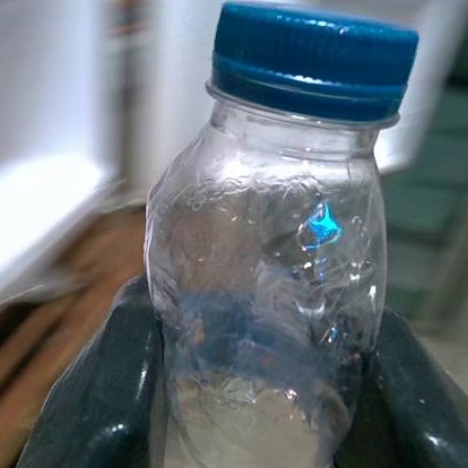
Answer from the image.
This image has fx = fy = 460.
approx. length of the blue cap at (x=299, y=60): 3 cm.
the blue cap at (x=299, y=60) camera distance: 6 cm.
